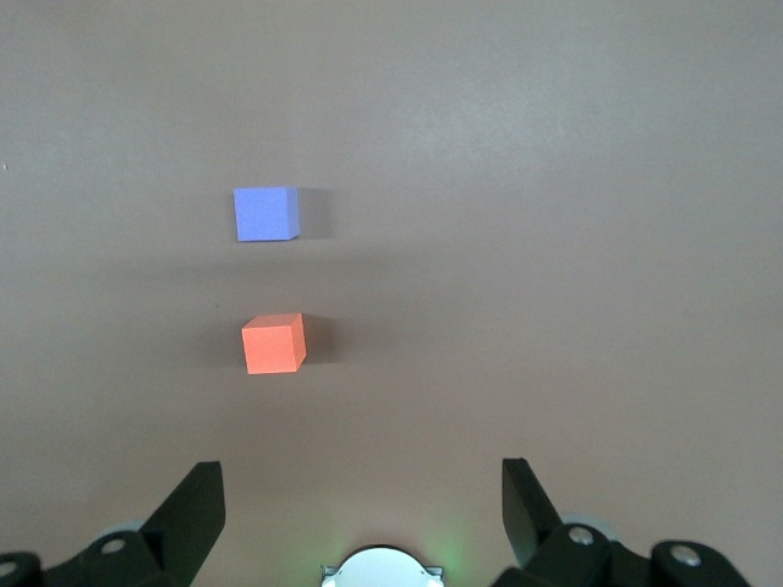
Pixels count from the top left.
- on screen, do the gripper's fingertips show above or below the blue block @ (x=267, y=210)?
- Below
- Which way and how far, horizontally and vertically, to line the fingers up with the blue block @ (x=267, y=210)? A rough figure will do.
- Left 5 in and up 4 in
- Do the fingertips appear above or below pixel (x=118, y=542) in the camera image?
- Above
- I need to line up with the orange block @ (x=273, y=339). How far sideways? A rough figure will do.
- Left 5 in
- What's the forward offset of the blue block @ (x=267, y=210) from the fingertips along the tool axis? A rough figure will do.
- 15 in
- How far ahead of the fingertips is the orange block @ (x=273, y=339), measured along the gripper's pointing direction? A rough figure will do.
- 16 in
